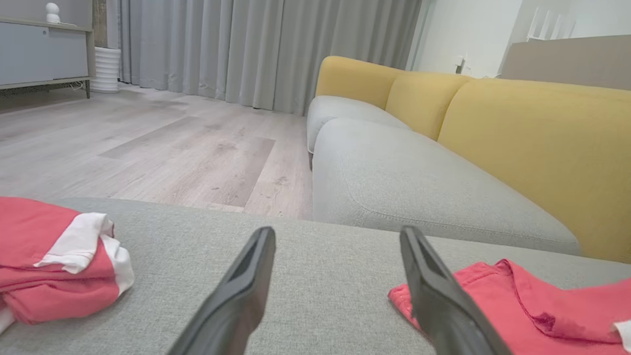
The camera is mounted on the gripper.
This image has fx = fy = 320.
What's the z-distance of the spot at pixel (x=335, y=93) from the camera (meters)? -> Depth: 2.844 meters.
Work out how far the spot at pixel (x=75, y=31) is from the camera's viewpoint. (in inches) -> The depth is 91.8 inches.
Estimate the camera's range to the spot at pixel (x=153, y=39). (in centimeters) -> I'd say 347.0 centimeters.
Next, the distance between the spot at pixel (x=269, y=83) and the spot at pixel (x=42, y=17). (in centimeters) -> About 189.2 centimeters.
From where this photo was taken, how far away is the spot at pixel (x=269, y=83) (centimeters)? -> Close to 361.3 centimeters.
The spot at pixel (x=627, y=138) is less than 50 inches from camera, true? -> yes
